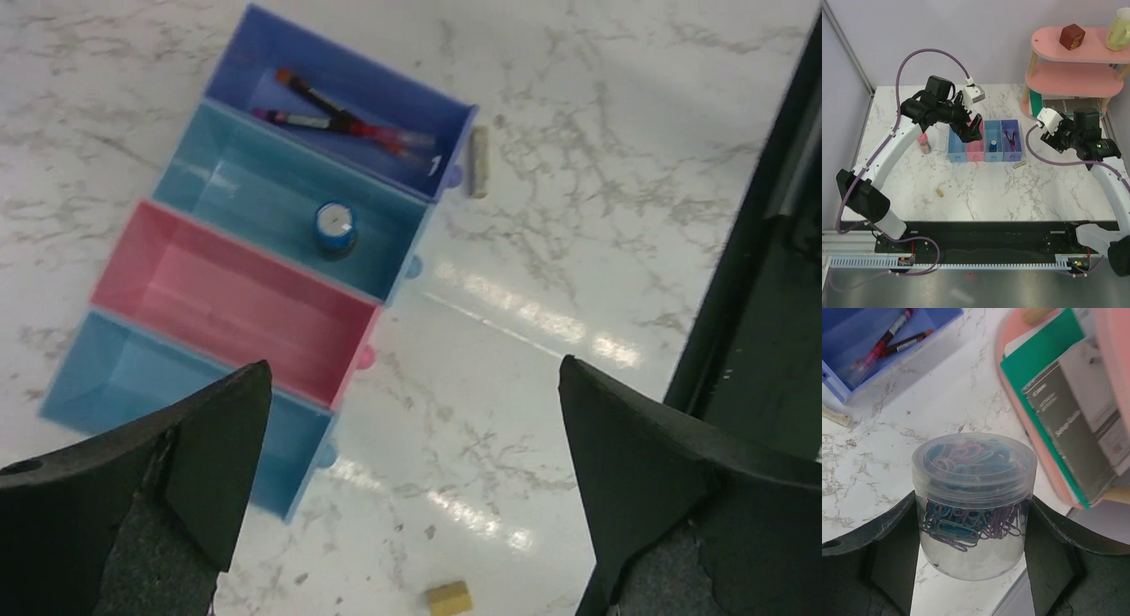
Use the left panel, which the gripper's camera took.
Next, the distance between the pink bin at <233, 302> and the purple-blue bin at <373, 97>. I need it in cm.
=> 18.9
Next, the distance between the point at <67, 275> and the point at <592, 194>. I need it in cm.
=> 42.1
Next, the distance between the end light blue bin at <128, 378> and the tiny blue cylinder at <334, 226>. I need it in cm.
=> 19.5
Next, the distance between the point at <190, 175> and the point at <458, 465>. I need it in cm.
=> 29.6
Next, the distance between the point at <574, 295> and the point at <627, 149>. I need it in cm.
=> 13.8
